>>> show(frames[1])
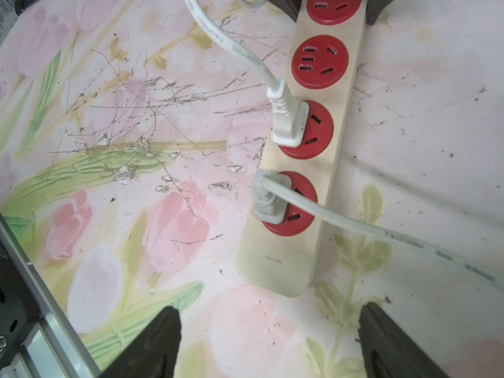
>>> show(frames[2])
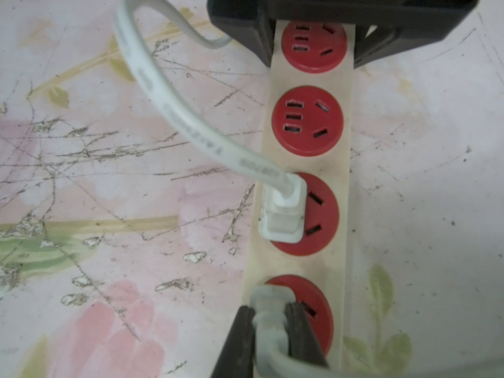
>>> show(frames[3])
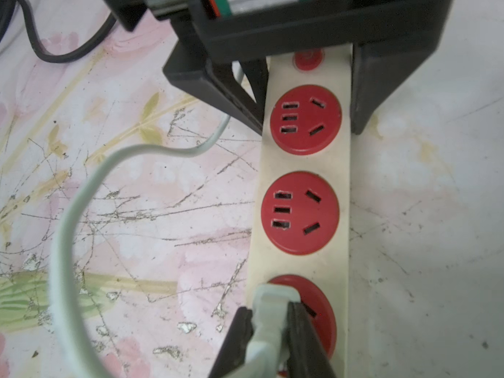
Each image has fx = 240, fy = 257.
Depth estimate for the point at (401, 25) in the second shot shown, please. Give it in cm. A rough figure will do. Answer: 9 centimeters
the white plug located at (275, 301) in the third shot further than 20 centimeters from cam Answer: No
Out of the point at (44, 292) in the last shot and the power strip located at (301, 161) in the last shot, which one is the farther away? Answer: The point at (44, 292) in the last shot
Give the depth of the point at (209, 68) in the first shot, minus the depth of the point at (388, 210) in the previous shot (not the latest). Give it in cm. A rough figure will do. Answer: 10 centimeters
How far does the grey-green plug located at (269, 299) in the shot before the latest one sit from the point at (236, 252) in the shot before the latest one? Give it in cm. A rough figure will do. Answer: 5 centimeters
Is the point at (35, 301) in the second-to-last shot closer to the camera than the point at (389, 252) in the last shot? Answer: No
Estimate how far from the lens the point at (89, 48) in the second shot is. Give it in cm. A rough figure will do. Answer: 19 centimeters
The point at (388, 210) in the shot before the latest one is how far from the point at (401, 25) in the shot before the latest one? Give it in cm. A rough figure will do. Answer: 9 centimeters
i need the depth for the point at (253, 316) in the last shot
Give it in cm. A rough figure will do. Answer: 9 centimeters
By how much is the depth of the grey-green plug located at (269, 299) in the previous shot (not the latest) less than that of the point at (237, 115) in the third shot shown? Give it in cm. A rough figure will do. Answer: 3 centimeters
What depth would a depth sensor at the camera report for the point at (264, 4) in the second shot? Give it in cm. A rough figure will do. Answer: 10 centimeters
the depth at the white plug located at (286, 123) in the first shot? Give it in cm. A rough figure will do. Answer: 14 centimeters
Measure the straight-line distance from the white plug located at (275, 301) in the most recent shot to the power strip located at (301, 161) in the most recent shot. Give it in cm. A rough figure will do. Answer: 6 centimeters
